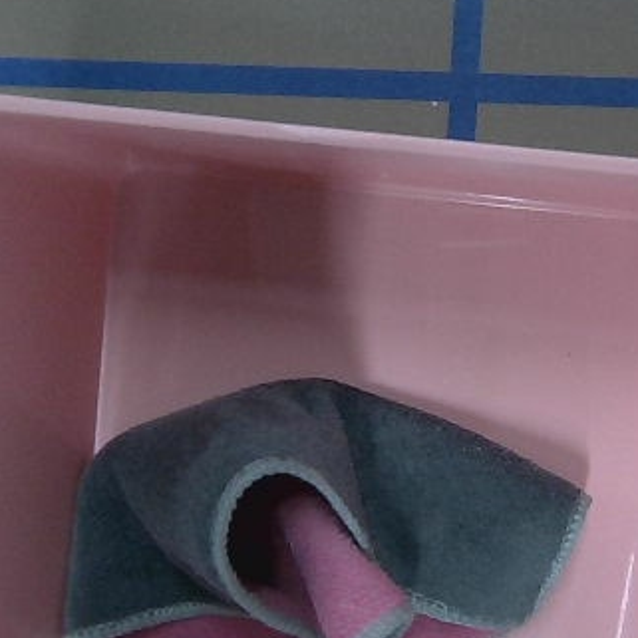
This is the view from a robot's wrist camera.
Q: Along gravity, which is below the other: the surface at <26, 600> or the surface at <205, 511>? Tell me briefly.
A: It's the surface at <26, 600>.
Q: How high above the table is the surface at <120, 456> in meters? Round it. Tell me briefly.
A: It's 0.03 meters up.
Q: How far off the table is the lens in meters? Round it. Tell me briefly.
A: It's 0.33 meters up.
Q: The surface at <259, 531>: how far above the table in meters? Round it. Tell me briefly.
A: It's 0.03 meters up.
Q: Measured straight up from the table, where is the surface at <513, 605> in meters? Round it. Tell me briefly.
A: It's 0.03 meters up.
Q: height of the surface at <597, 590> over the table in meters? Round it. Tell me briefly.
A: Its height is 0.00 meters.
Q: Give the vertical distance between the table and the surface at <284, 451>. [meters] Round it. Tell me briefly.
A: It's 0.07 meters up.
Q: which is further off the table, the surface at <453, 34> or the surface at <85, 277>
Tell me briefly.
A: It's the surface at <85, 277>.
